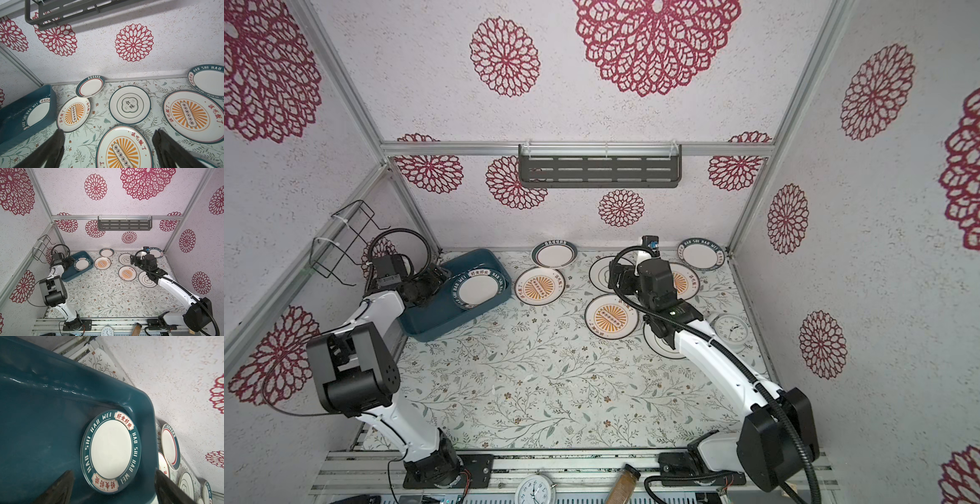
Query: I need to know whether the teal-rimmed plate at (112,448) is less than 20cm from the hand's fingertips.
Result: yep
